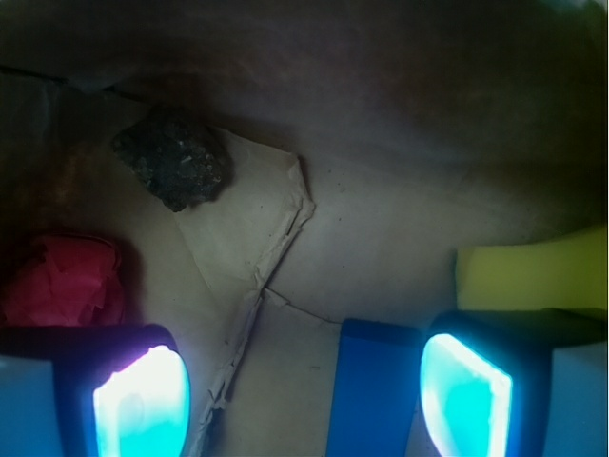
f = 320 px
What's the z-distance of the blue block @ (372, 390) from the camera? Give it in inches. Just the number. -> 4.0
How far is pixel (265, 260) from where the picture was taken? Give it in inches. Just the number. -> 4.6
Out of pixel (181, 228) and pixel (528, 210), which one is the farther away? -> pixel (181, 228)
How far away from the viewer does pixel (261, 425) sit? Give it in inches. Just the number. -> 4.7
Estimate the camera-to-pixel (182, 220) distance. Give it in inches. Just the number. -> 4.8
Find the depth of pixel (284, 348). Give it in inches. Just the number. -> 4.6
